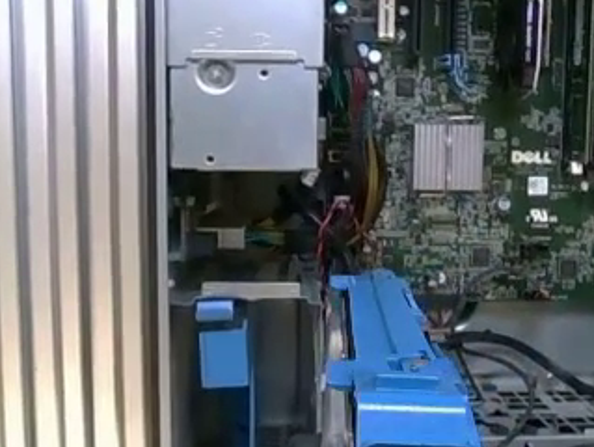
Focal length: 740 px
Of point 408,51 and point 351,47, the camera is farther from point 408,51.
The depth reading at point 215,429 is 43.7 cm.
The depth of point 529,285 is 47.3 cm.
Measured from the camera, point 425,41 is 46.0 cm away.
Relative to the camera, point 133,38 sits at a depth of 48.0 cm.
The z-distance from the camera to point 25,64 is 47.9 cm.
